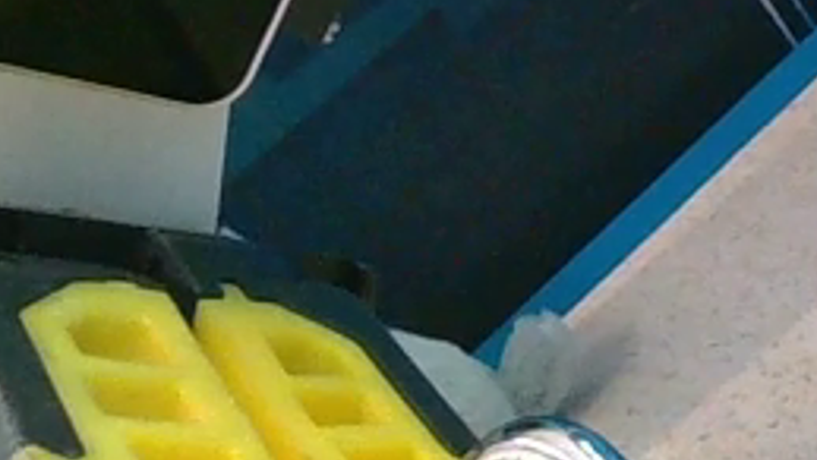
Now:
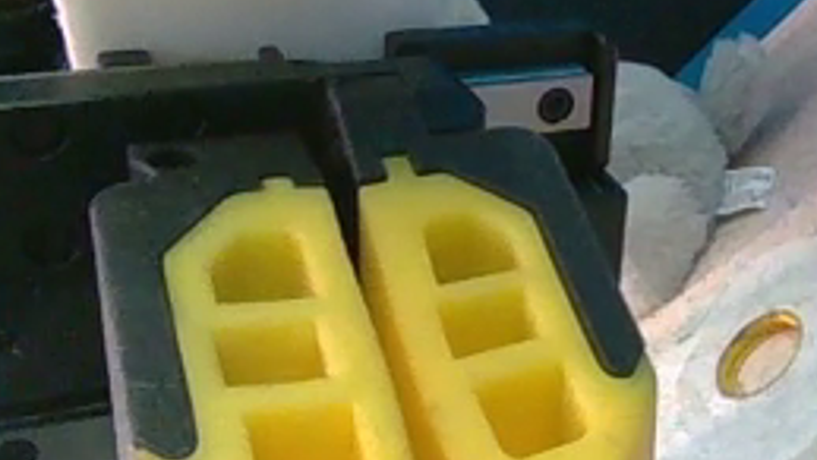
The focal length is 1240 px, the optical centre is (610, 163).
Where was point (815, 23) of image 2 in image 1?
[616, 302]
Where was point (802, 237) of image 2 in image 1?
out of view
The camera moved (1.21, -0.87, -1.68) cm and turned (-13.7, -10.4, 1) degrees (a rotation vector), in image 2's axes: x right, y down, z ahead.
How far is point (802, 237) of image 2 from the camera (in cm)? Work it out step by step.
Match in image 1: out of view, so can't triangulate
Depth by eye: about 51.9 cm
